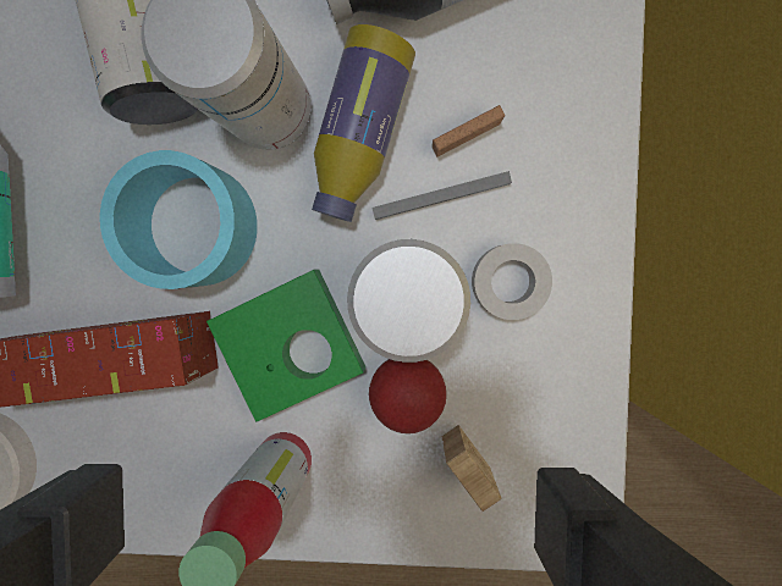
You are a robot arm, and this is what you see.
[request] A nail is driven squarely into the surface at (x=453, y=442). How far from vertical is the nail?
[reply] 90°
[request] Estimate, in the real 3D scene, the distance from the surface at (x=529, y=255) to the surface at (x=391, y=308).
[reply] 144 mm
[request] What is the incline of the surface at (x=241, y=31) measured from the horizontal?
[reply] 0°
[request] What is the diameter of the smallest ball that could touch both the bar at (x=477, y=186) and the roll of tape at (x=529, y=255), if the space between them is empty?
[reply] 43 mm
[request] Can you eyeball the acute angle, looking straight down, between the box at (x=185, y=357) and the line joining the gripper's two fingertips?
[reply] 8°
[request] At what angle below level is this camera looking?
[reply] 86°
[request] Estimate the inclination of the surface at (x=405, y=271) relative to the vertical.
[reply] 90°
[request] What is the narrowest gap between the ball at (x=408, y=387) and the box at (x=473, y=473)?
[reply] 21 mm
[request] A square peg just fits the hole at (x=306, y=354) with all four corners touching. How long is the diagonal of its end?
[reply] 38 mm
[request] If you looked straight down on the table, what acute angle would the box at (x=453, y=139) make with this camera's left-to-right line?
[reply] 27°
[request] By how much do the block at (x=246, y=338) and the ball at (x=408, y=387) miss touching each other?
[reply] 8 mm
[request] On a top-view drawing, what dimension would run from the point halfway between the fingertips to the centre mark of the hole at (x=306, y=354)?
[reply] 67 mm
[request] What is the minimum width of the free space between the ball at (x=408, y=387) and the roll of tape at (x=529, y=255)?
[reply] 56 mm
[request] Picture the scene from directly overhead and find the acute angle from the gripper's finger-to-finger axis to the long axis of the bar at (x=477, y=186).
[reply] 15°
